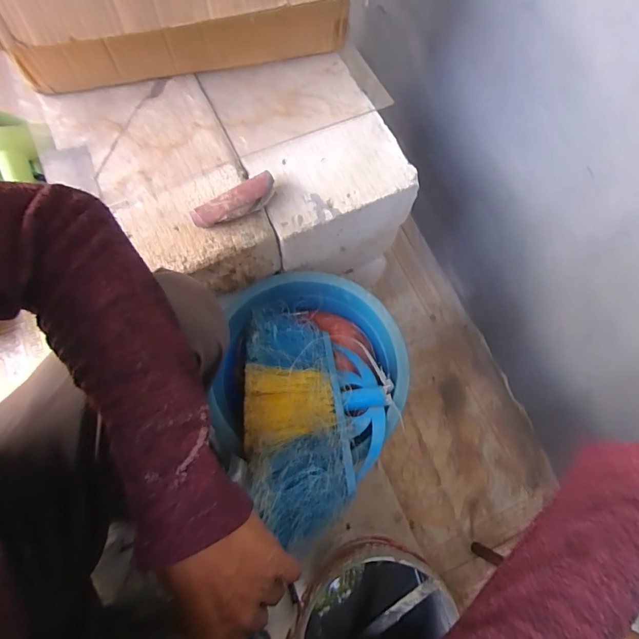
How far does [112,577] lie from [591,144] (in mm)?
852

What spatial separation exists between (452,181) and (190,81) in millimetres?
493

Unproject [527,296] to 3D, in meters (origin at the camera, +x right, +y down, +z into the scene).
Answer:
(0.354, -0.040, 0.688)

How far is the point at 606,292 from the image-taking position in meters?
0.530

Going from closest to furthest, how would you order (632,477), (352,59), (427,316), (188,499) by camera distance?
(188,499), (632,477), (352,59), (427,316)

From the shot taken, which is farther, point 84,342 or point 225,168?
point 225,168

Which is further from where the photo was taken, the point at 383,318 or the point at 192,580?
the point at 383,318

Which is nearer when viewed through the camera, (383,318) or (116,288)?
(116,288)

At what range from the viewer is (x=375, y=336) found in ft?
1.816

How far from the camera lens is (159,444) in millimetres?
256

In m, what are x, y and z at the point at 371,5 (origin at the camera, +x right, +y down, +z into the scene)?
(0.101, -0.616, 0.796)

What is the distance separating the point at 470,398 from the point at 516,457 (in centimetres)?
13.7

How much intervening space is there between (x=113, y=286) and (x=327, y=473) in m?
0.266

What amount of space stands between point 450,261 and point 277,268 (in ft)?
1.548

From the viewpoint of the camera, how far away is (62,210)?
288mm

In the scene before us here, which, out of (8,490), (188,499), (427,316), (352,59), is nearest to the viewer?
(188,499)

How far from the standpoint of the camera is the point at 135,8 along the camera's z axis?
16.46 inches

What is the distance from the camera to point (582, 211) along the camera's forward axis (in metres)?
0.516

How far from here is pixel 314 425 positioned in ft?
1.490

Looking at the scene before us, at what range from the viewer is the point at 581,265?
1.823 ft

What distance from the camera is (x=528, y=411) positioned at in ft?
2.471

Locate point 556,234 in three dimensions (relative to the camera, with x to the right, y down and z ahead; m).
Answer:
(0.336, -0.121, 0.573)

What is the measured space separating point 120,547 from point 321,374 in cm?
42.6
